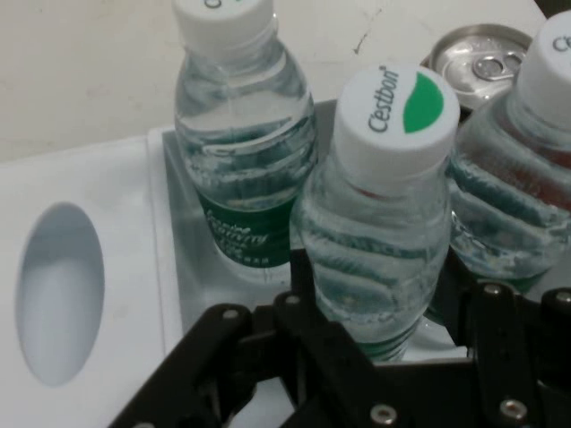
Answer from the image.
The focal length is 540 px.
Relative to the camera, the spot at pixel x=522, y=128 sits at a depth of 0.16 m.
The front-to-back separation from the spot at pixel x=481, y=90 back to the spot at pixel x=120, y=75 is 0.18 m.
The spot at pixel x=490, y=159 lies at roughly 0.18 m from the camera.
